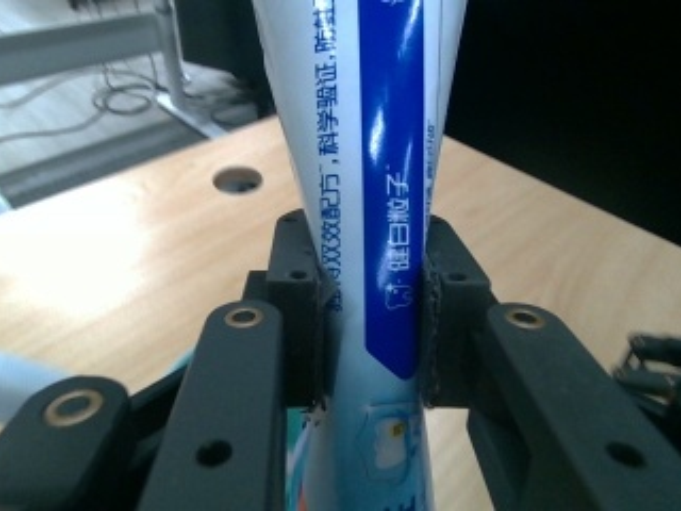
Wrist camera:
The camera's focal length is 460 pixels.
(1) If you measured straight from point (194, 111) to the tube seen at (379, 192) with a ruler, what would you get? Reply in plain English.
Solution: Best guess: 74.8 inches.
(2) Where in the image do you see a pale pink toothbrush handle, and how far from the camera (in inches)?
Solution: I can't spot any pale pink toothbrush handle.
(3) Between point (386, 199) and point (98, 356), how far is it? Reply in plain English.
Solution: Estimated: 11.0 inches.
